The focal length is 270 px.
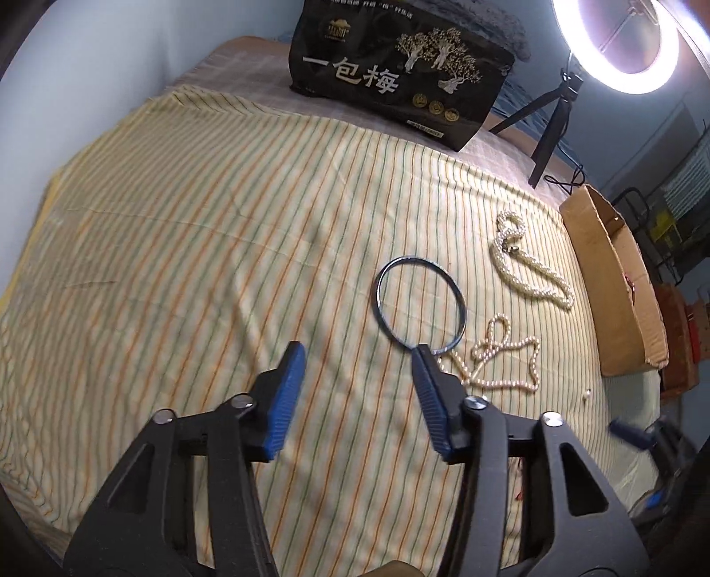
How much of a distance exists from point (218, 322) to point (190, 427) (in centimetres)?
8.3

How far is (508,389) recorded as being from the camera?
16.9 cm

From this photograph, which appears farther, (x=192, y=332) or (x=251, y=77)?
(x=251, y=77)

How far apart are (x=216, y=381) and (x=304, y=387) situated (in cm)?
4.9

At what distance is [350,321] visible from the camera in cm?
16.2

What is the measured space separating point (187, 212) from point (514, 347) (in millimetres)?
262

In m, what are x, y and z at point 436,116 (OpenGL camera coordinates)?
(0.093, 0.189, -0.265)

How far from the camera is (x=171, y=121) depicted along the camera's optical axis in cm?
19.4

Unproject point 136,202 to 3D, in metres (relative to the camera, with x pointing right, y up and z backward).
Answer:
(-0.164, 0.058, -0.150)

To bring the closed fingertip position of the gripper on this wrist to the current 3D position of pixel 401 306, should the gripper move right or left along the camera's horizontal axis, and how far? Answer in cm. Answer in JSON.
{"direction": "right", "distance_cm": 3.0}

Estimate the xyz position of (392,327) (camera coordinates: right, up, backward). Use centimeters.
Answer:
(2.3, -2.9, -16.7)

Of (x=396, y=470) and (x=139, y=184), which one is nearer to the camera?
(x=396, y=470)

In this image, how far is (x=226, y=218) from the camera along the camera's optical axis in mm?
167

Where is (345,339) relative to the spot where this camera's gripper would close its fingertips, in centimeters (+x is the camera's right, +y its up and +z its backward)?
(-0.6, 0.1, -2.5)

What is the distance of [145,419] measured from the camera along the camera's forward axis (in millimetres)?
102

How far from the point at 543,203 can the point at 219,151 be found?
0.384m

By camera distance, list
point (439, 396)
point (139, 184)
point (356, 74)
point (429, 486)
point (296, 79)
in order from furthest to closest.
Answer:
point (296, 79), point (356, 74), point (139, 184), point (429, 486), point (439, 396)

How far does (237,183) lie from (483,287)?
0.682ft

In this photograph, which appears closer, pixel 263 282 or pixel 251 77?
pixel 263 282

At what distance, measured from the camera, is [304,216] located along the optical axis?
0.185 meters

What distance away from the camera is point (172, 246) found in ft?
0.484

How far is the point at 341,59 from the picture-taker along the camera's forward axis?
0.762 ft

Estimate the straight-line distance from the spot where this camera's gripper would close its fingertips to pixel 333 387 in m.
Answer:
0.029

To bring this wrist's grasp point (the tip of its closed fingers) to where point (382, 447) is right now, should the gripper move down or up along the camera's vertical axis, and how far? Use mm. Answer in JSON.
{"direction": "down", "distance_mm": 60}

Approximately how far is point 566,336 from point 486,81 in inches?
11.16

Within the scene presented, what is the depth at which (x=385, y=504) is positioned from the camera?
0.386 feet

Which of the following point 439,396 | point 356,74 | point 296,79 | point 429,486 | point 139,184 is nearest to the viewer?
point 439,396
